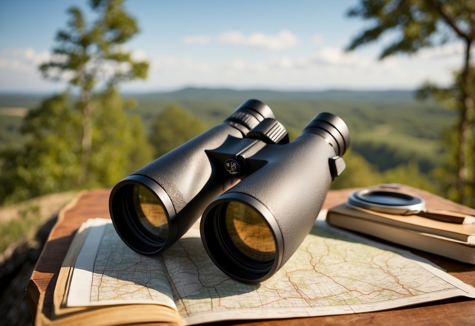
### what depth is the left barrel of binoculars at x=176, y=185 at
[millimeters] Leave out the unit.
272

### Quick one: depth of the objective lens at x=250, y=232? [millimeters] Leave out the unit.
263

### How much length does the objective lens at x=250, y=232 have? [millimeters] Leave out the unit.
41

